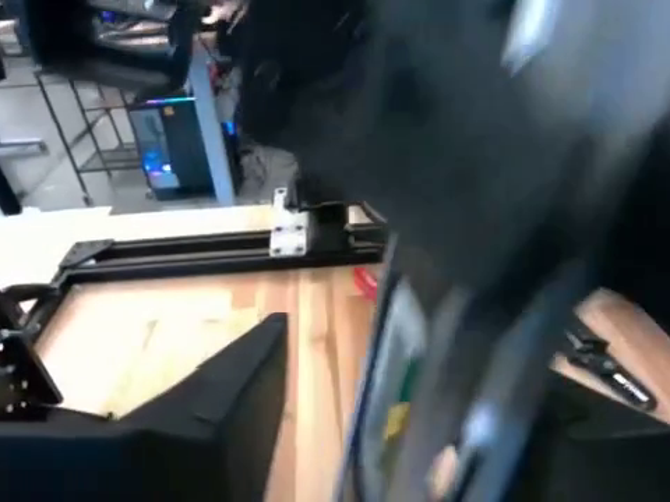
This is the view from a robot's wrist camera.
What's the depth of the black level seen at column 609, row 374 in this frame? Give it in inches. 17.6 inches
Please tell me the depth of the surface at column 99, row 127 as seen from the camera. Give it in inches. 120.0 inches
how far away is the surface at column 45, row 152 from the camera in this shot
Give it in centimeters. 315.0 centimeters
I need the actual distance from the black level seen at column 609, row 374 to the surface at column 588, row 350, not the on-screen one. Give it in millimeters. 29 millimeters
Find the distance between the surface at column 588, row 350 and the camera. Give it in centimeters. 46.7 centimeters
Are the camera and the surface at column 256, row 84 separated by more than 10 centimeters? no
